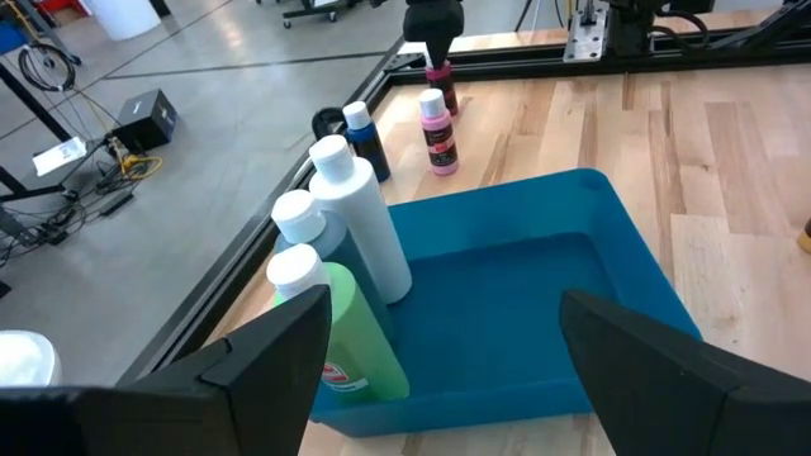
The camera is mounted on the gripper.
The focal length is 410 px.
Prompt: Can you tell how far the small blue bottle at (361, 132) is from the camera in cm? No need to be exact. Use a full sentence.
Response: The camera's distance to the small blue bottle at (361, 132) comes out to 48 cm.

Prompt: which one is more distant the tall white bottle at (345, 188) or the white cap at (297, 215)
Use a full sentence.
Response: Out of the tall white bottle at (345, 188) and the white cap at (297, 215), the one further from the camera is the tall white bottle.

